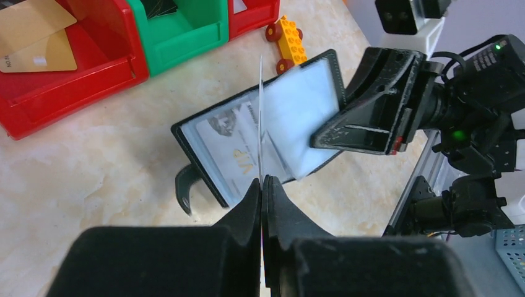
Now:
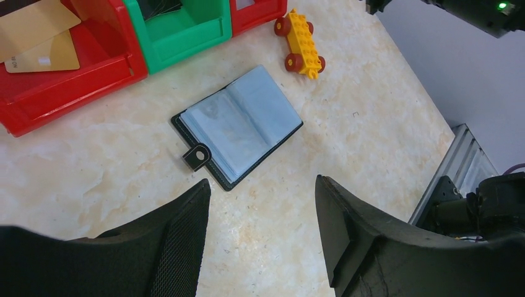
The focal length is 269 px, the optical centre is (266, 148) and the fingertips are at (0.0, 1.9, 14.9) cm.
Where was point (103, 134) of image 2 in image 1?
[102, 137]
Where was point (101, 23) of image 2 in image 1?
[102, 24]
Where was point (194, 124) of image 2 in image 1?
[196, 136]
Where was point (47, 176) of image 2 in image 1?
[46, 181]
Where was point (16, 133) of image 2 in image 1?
[16, 136]
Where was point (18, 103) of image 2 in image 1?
[21, 105]
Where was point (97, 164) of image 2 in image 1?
[97, 168]
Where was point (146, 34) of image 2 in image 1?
[149, 37]
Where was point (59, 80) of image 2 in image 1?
[62, 82]
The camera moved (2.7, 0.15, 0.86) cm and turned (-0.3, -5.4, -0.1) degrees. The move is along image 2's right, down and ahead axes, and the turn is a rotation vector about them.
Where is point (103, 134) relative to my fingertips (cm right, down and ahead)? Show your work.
Same point in image 1: (102, 137)
Lens distortion: small
With the camera's turn undone = (102, 137) rotated by (0.3, 5.4, 0.1) degrees = (135, 136)
Shift in x = 135 − 103 = 32 px
Pixels from centre = 135 − 266 = -131 px
Depth = (focal length × move right − pixels from centre × move ahead) / shift = (269 × 2.7 − (-131) × 0.86) / 32 = (726.3 − (-112.66)) / 32 = 838.96 / 32 = 26.2 cm
Right of the camera ≈ -16.1 cm
Down from the camera ≈ -1.4 cm
From the fingertips = (right, down, depth) − fingertips = (-16.1, -1.4, 26.2) − (0.0, 1.9, 14.9) = (-16.1, -3.3, 11.3) cm
Between the fingers? no
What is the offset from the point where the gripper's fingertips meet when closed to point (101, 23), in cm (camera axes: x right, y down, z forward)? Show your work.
Same point in image 1: (102, 24)
Lens distortion: small
With the camera's turn undone = (102, 24) rotated by (0.3, 5.4, 0.1) degrees = (135, 28)
Shift in x = 135 − 101 = 34 px
Pixels from centre = 135 − 266 = -131 px
Depth = (focal length × move right − pixels from centre × move ahead) / shift = (269 × 2.7 − (-131) × 0.86) / 34 = (726.3 − (-112.66)) / 34 = 838.96 / 34 = 24.7 cm
Right of the camera ≈ -15.4 cm
Down from the camera ≈ -11.7 cm
From the fingertips = (right, down, depth) − fingertips = (-15.4, -11.7, 24.7) − (0.0, 1.9, 14.9) = (-15.4, -13.6, 9.8) cm
Between the fingers? no
